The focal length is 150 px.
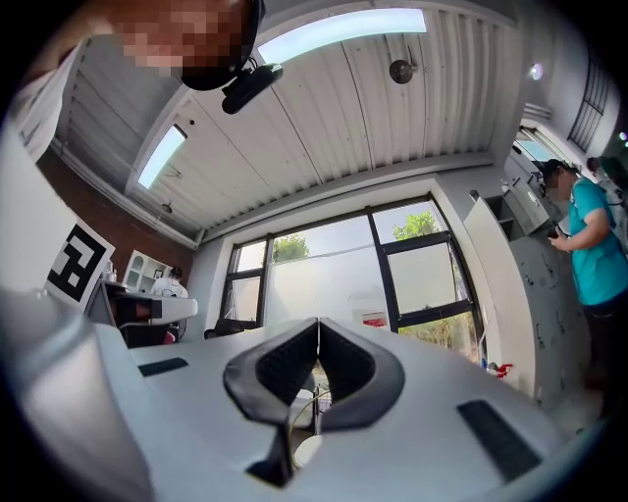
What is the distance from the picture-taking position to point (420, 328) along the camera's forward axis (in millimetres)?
1212

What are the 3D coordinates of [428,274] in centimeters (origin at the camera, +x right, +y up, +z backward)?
(120.9, -28.5, -138.9)

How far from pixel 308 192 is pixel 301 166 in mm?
388

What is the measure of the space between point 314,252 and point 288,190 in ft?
3.204

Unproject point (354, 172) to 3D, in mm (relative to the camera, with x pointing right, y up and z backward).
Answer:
(492, 1006, -1809)

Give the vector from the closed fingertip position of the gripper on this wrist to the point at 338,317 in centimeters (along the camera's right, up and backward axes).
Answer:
(24.1, -73.4, -148.0)

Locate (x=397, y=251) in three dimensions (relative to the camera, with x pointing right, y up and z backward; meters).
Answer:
(0.920, -0.040, -1.579)

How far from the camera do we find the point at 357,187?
1.809 meters

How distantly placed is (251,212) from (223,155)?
104.4cm

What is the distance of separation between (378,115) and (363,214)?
48.24 inches

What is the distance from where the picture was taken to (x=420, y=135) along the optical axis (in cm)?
127.1

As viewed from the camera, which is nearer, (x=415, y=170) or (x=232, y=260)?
(x=415, y=170)

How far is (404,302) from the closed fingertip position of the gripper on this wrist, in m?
1.658

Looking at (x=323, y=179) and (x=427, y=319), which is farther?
(x=323, y=179)

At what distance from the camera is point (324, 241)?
2.104m

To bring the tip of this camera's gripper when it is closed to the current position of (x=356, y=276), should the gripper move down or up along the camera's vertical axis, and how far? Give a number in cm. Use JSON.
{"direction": "down", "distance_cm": 29.1}

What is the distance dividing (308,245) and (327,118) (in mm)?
1615

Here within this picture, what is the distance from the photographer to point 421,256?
1487mm

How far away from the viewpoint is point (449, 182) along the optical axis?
53.72 inches

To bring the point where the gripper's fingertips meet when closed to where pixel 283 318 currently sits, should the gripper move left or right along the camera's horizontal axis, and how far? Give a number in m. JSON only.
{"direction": "left", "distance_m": 0.448}

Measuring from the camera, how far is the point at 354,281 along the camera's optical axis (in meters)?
1.691

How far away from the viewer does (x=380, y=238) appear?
178.8cm

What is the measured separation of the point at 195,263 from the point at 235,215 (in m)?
1.496

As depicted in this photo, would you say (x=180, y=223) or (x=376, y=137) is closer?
(x=376, y=137)

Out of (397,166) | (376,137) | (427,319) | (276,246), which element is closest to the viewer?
(427,319)

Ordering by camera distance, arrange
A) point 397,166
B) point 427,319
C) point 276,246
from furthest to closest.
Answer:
1. point 276,246
2. point 397,166
3. point 427,319

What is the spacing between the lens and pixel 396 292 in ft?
4.747
